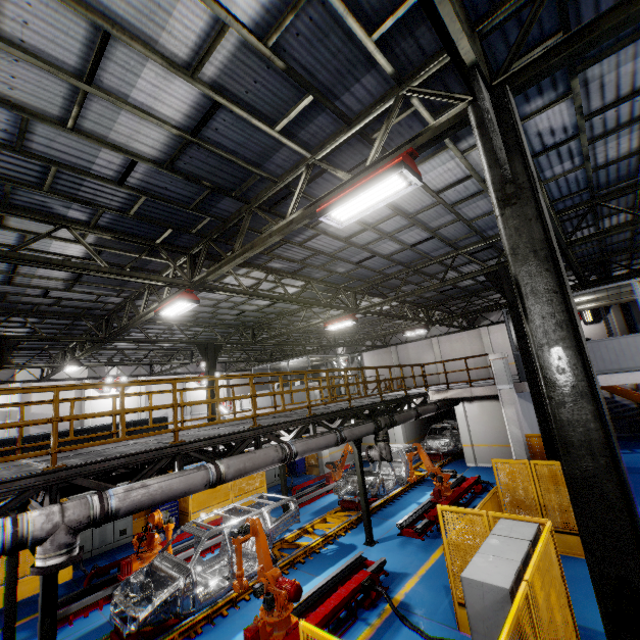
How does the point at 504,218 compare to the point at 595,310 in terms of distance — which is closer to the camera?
the point at 504,218

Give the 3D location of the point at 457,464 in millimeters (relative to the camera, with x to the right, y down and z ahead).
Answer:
(7500, 7903, 17842)

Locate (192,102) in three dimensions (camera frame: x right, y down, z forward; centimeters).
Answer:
(-186, -317, 476)

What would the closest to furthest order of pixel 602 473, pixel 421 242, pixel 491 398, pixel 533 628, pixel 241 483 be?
pixel 602 473
pixel 533 628
pixel 421 242
pixel 241 483
pixel 491 398

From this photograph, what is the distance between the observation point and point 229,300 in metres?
14.2

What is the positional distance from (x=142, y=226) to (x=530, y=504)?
12.5 m

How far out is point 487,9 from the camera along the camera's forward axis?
13.4ft

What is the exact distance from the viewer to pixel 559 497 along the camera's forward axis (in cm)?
914

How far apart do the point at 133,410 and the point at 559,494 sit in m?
10.6

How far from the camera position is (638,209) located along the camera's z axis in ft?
34.1

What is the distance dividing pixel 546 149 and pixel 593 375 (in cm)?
597

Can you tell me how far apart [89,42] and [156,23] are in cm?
85

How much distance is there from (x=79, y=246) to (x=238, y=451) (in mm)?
6504

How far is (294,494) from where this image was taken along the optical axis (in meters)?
15.1

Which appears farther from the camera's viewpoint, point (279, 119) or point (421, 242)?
point (421, 242)

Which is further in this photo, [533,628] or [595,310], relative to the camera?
[595,310]

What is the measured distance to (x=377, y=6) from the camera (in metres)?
3.87

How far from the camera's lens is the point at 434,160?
6778 mm

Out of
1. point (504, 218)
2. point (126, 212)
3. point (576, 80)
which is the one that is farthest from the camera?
point (126, 212)

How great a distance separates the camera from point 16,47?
12.3ft

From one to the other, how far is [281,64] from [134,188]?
3.80 metres

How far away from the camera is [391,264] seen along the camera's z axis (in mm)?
12401

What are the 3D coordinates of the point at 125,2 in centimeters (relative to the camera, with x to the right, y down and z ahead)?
(-210, -341, 351)
